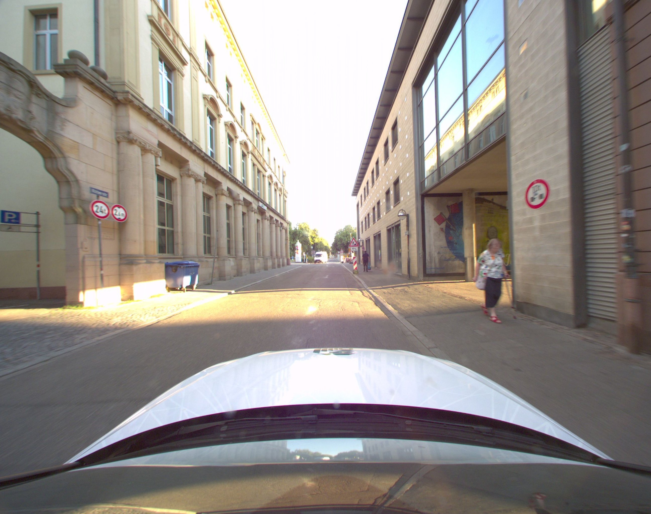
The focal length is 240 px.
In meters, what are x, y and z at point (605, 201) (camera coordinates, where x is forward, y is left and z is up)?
(3.76, -4.25, 0.82)

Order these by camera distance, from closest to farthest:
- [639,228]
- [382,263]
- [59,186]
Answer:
1. [639,228]
2. [59,186]
3. [382,263]

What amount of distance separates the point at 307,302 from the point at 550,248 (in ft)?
20.7

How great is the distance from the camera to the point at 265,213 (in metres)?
26.6

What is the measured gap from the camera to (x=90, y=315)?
267 inches

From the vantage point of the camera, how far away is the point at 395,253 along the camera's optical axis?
52.8ft

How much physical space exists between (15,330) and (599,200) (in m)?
11.6

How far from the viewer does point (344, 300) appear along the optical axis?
8509mm

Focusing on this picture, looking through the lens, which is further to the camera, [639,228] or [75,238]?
[75,238]

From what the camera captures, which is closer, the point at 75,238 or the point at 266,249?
the point at 75,238

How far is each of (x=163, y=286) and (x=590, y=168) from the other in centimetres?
1304

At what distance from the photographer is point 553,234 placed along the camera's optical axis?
4.52 m

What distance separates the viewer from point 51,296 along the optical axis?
866 centimetres

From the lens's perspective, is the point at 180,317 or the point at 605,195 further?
the point at 180,317

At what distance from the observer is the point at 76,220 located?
7.36 metres

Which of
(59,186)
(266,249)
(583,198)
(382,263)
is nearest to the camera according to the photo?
(583,198)

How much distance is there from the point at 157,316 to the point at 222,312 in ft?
5.80

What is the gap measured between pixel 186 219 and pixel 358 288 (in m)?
9.30

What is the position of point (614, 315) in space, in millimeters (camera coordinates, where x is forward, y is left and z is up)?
(3510, -4099, -847)

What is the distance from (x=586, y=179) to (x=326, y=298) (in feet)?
23.3

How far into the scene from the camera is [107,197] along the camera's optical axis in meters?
8.00

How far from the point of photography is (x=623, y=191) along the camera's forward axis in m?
3.39

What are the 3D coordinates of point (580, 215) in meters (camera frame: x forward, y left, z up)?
(4.18, -4.29, 0.67)
